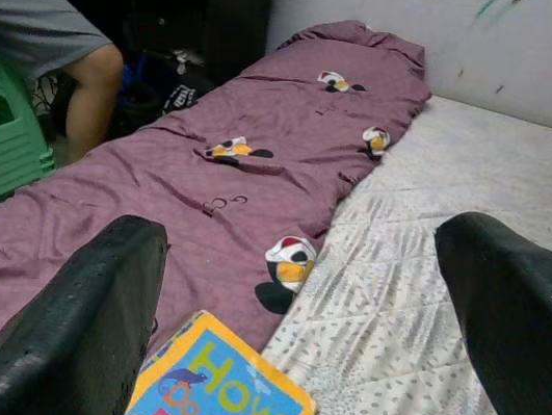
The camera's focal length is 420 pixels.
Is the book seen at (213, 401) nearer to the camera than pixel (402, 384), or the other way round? book seen at (213, 401)
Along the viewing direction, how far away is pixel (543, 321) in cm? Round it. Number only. 7
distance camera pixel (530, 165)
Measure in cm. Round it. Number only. 98
